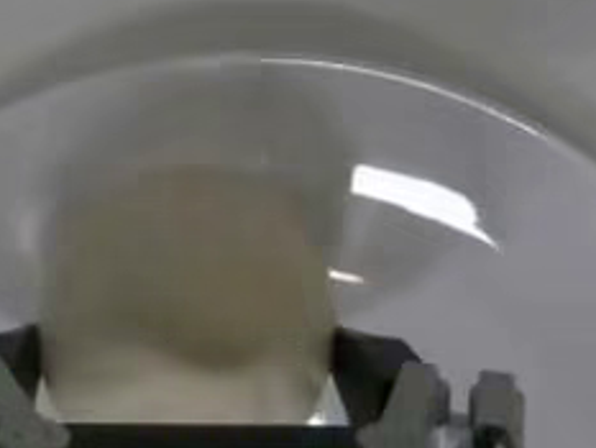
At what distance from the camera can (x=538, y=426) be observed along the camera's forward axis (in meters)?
0.261

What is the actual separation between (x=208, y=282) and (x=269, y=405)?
0.037 meters

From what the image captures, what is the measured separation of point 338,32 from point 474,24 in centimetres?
4.2

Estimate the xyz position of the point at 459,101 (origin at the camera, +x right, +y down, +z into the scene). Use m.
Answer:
(0.043, -0.034, 0.237)

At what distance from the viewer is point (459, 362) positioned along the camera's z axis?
255mm

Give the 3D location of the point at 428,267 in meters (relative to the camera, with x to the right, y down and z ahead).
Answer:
(0.035, 0.012, 0.250)

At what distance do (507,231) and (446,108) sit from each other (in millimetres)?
40

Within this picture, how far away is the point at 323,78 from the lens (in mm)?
230

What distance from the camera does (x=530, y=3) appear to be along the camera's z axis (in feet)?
0.886

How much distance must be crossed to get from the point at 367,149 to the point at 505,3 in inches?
2.83

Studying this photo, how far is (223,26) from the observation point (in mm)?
249

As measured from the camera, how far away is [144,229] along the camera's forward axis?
23.3cm

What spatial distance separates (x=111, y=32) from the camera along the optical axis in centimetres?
24.2

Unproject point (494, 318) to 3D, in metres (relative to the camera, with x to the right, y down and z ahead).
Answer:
(0.054, 0.026, 0.255)

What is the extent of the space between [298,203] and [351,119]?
28mm

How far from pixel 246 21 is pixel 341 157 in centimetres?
5.2

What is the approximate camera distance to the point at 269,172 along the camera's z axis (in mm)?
235

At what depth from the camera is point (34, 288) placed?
0.739ft
